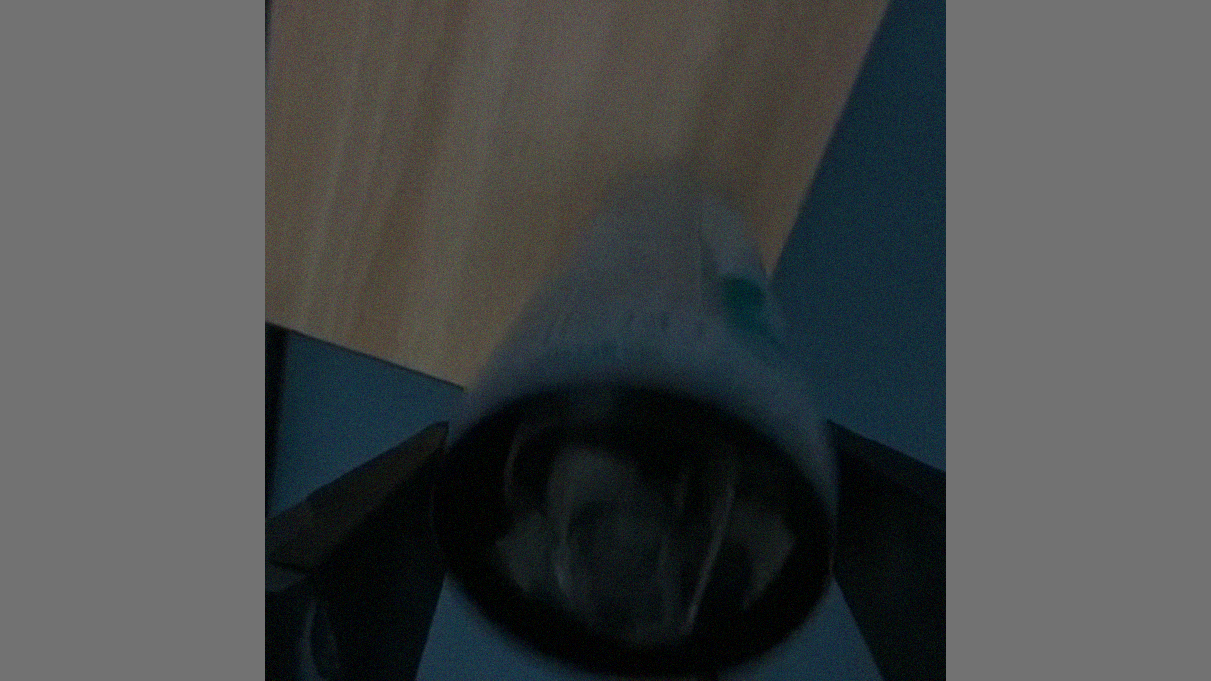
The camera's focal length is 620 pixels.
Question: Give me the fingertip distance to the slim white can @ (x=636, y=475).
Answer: Approx. 1.2 cm.

